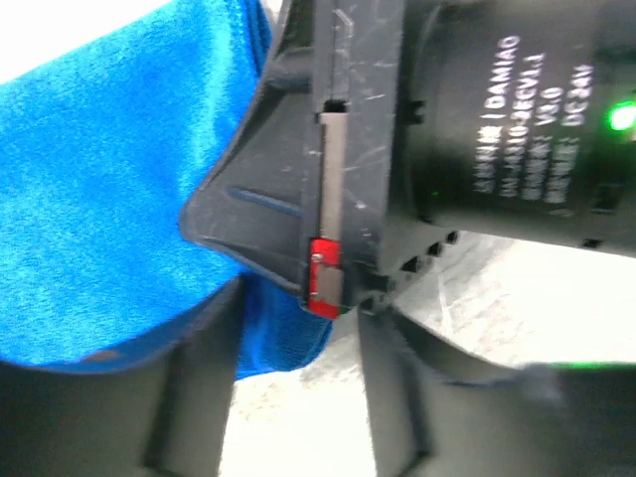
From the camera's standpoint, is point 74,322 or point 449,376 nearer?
point 449,376

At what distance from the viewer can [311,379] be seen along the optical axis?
0.626 feet

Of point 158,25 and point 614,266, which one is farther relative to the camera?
point 614,266

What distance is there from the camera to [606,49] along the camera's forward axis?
0.213 ft

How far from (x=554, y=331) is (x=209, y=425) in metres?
0.164

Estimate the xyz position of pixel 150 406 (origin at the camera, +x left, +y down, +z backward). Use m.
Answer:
(0.032, 0.032, -0.075)

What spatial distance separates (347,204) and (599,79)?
0.050m

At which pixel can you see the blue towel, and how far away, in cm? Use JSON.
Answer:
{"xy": [99, 199], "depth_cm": 15.7}

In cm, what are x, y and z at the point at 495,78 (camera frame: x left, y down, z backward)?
(-3.5, -3.2, -7.5)

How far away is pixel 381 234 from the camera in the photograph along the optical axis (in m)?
0.083

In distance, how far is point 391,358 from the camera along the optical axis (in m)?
0.103

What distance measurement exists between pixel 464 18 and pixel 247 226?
3.38 inches

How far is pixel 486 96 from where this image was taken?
2.98 inches

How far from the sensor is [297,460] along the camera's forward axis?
0.659 ft

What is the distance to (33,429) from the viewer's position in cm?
5.0

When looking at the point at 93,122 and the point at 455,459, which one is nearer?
the point at 455,459

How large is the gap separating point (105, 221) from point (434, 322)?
6.02 inches

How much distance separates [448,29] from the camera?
0.080m
